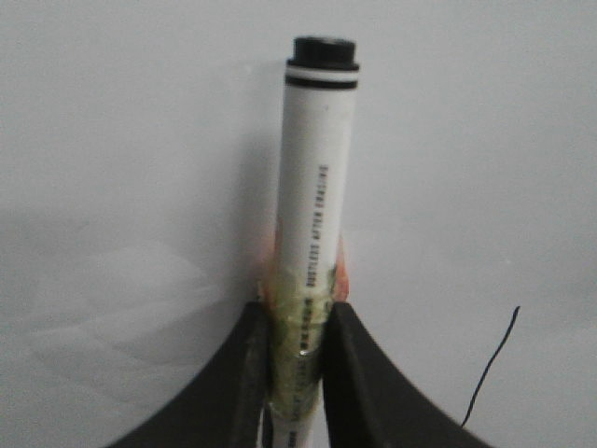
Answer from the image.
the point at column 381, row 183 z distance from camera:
137 millimeters.
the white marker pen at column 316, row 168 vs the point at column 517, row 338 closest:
The white marker pen at column 316, row 168.
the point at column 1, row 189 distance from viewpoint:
106 millimeters.
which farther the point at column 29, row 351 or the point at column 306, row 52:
The point at column 29, row 351.
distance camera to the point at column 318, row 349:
105 millimeters.
